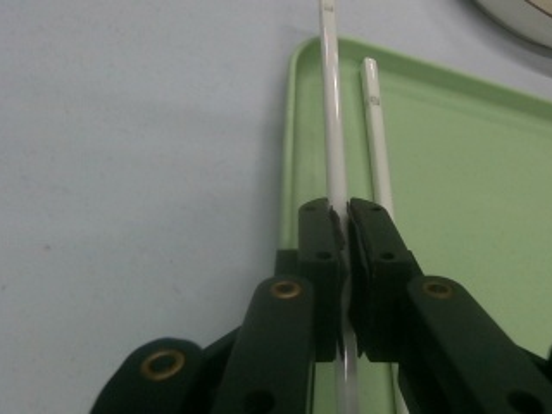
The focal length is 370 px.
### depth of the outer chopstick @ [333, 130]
12.4 cm

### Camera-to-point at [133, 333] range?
10.8 cm

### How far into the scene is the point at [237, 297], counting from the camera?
12.0 cm

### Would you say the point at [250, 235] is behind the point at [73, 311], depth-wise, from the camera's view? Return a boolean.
true

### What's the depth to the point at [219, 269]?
12.3 cm

